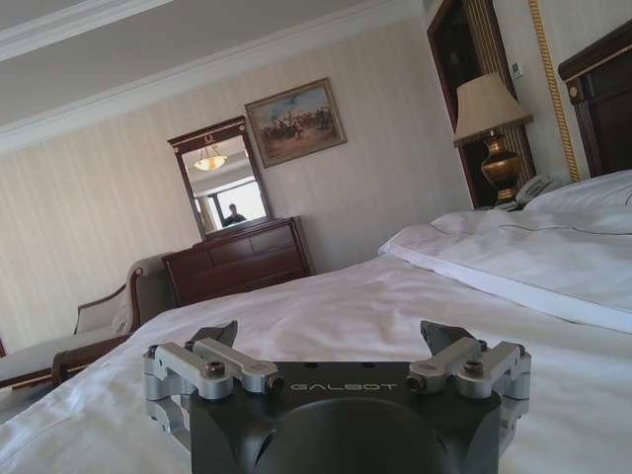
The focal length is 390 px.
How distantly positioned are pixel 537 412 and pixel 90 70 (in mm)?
3683

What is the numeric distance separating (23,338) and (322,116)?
366.2 centimetres

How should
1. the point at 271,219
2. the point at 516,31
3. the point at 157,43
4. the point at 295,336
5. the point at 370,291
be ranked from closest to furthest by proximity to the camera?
the point at 295,336, the point at 370,291, the point at 516,31, the point at 157,43, the point at 271,219

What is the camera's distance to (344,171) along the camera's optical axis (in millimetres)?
3520

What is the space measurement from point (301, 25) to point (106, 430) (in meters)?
3.52

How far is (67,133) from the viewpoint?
11.890ft

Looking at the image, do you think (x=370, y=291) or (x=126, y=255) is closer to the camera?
(x=370, y=291)

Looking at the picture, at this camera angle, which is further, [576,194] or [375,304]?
[576,194]

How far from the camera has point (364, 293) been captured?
1.00 metres

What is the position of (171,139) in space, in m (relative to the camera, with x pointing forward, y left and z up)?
(3.474, 1.256, 0.901)

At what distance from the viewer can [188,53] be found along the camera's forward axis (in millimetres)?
3276

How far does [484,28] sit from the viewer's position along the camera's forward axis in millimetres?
2335

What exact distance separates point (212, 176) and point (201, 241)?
24.30 inches

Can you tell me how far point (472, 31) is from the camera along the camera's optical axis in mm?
2496

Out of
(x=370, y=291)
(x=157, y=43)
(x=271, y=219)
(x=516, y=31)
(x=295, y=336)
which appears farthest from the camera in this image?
(x=271, y=219)

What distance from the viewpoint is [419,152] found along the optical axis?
3.46 m

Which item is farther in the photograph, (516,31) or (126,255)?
(126,255)

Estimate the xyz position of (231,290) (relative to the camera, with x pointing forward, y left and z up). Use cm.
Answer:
(317.7, 64.9, -42.3)

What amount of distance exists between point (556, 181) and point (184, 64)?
3106 millimetres

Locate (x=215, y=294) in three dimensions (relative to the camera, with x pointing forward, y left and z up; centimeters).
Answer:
(319.0, 78.3, -45.7)

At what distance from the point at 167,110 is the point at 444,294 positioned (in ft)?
11.25

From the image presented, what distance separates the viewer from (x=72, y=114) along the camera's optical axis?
3.60m

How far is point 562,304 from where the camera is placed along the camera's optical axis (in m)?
0.54
